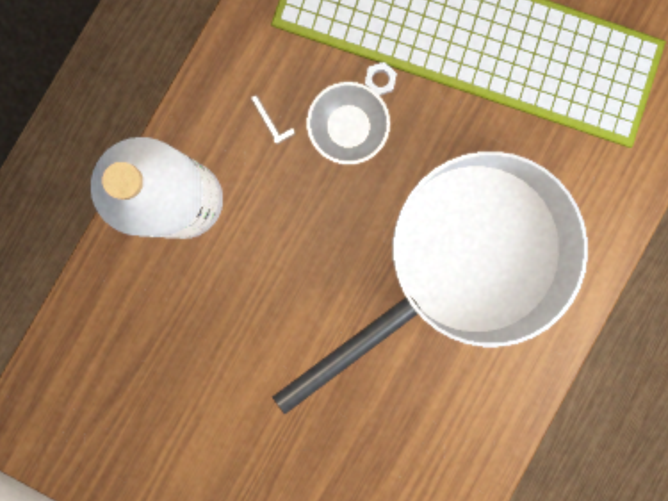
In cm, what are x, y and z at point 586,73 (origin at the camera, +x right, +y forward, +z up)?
(28.8, 111.7, 20.1)

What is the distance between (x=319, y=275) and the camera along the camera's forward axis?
3.736ft

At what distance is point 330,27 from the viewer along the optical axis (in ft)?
3.69

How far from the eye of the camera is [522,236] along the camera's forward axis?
44.54 inches

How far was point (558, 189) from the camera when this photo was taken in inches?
40.83

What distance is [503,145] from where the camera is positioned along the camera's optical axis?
1136mm

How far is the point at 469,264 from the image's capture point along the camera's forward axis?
113.2 centimetres

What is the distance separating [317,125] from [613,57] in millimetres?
346

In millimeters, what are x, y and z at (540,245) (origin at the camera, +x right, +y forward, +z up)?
(236, 1131, 6)

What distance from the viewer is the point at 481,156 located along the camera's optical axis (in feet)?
3.38

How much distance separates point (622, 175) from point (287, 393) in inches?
18.13

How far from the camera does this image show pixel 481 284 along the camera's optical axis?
113.2 centimetres

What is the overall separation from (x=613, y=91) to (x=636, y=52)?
0.05 meters

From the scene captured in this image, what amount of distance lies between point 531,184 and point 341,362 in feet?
1.00
